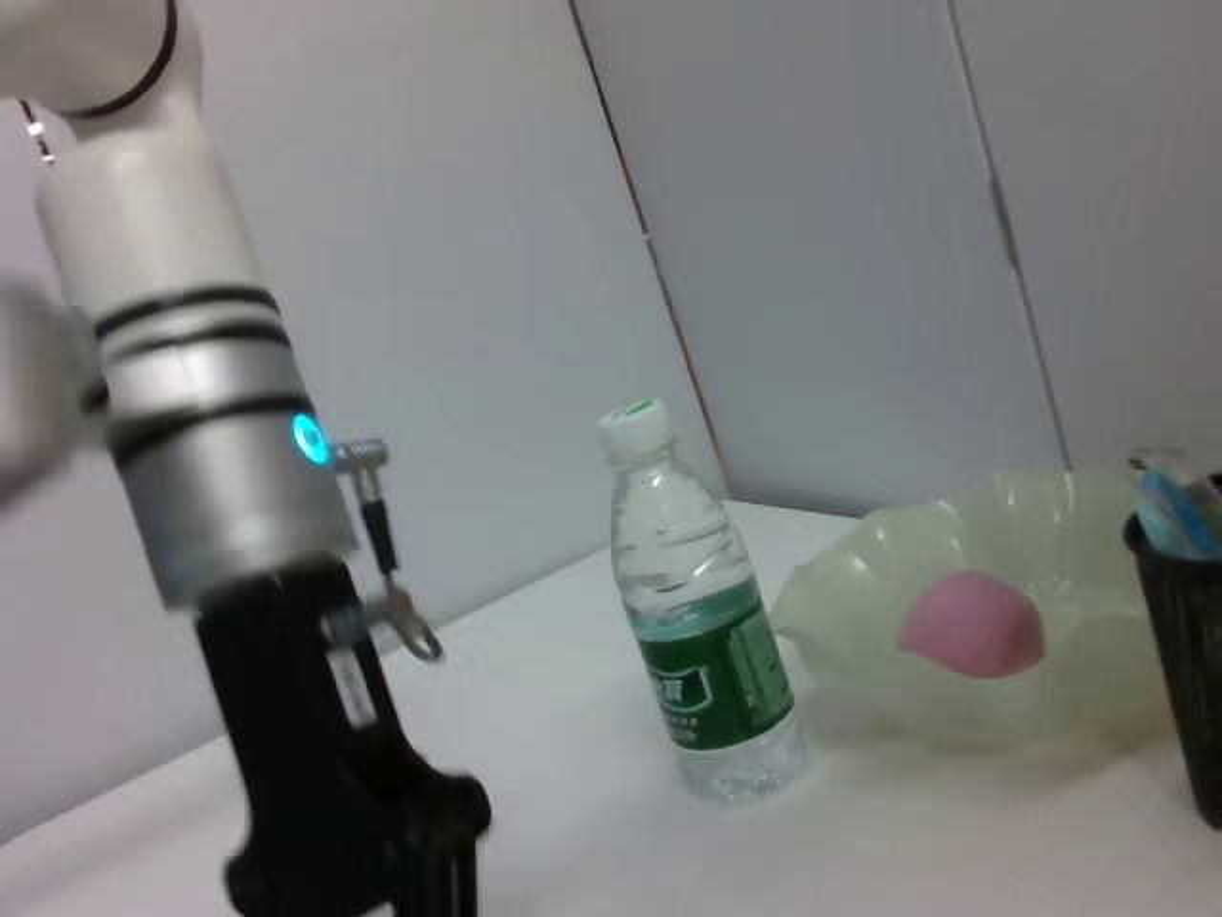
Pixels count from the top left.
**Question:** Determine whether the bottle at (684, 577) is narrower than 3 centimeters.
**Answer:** nope

